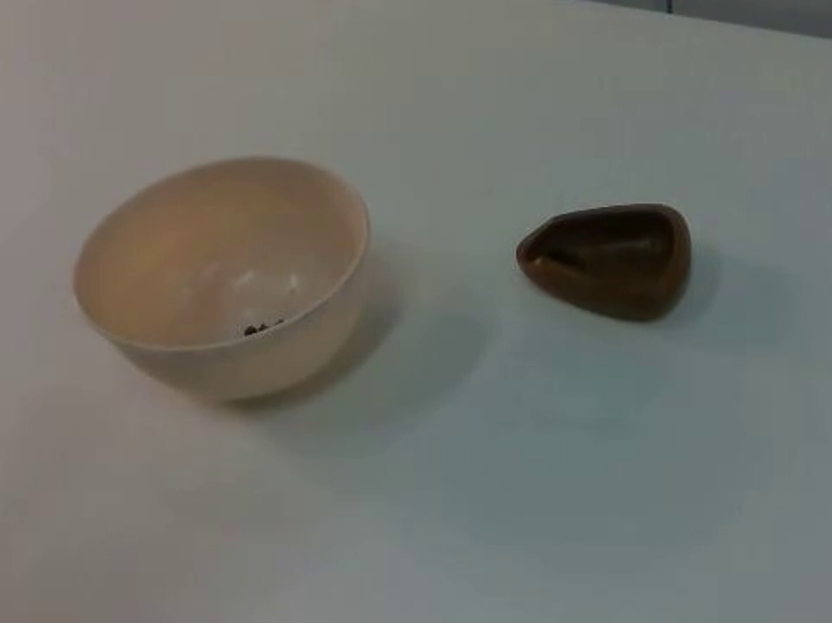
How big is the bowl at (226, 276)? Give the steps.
Real span ≈ 14.1 cm
Edges: (73, 279), (368, 279)
Apparent span = 368 - 73 = 295 px
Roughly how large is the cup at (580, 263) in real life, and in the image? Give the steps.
Real span ≈ 9.5 cm
Edges: (516, 263), (691, 263)
Apparent span = 691 - 516 = 175 px
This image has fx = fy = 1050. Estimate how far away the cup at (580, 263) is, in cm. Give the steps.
Depth = focal length * real span / apparent span = 1050 * 9.5 / 175 = 57.0 cm
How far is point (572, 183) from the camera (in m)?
0.644
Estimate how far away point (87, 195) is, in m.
0.679
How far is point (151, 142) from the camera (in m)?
0.713
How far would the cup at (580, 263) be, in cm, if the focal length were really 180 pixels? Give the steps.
Depth = focal length * real span / apparent span = 180 * 9.5 / 175 = 9.8 cm
